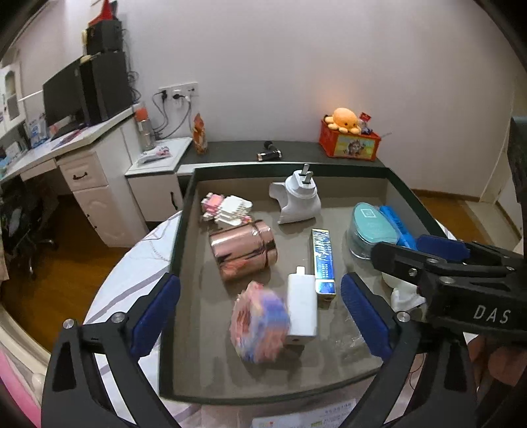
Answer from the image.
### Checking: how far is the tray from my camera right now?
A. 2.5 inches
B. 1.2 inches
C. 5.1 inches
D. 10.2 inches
C

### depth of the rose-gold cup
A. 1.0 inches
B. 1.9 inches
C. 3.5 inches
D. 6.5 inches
D

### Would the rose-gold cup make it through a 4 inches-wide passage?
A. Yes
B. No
A

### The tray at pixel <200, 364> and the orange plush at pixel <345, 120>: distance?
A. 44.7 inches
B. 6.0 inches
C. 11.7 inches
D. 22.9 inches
A

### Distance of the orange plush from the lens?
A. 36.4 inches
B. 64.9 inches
A

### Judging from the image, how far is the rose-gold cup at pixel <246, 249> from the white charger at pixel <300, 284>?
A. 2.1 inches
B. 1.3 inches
A

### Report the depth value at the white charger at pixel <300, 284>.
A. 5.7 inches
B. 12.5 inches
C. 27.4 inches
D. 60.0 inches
A

